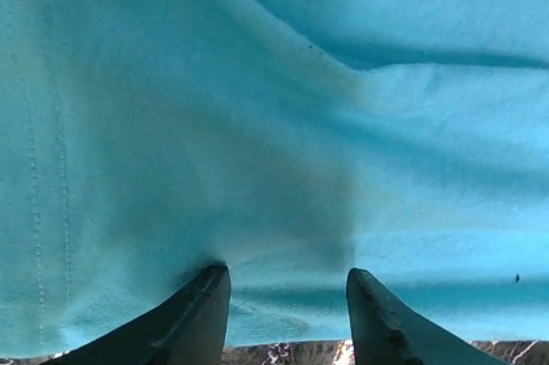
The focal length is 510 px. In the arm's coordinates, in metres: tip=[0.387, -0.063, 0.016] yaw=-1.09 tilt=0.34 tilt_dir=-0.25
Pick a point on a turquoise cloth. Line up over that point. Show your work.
Turquoise cloth: pixel (440, 95)
Spot straight below the gripper: (282, 275)
Gap right in the picture ≈ 0.041 m
Gap up in the picture ≈ 0.053 m
Picture right, in the arm's axes = (cos(yaw), sin(yaw)) = (cos(-1.09), sin(-1.09)) = (0.462, -0.887)
Picture up, in the arm's axes = (-sin(yaw), cos(yaw)) = (0.887, 0.462)
Move = gap right × picture right + gap up × picture up = 0.041 × (0.462, -0.887) + 0.053 × (0.887, 0.462) = (0.066, -0.012) m
New position = tip + move = (0.387, -0.063) + (0.066, -0.012) = (0.453, -0.075) m
Length of the move = √(0.066² + (-0.012)²) = 0.067 m
Lined up before the move (within 0.02 m)? 0.067 ≥ 0.02, so no
